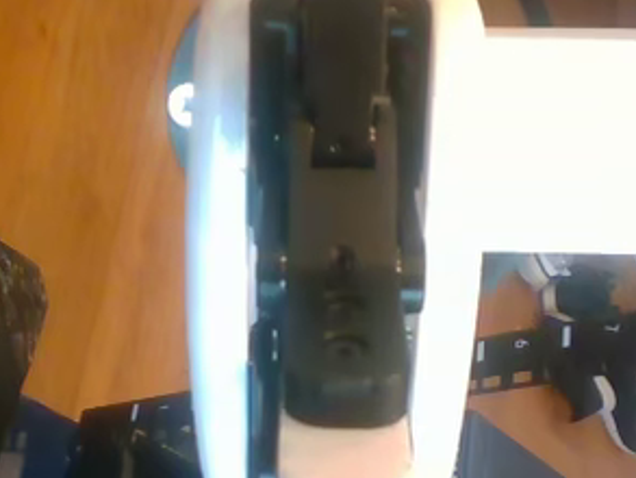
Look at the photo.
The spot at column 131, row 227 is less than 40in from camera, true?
no
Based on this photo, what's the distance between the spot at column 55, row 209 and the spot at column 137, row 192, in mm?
205mm
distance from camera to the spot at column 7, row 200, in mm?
2052mm
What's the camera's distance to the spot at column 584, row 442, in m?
3.253m
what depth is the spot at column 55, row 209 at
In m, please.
2.133m
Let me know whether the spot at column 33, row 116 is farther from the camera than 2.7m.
no
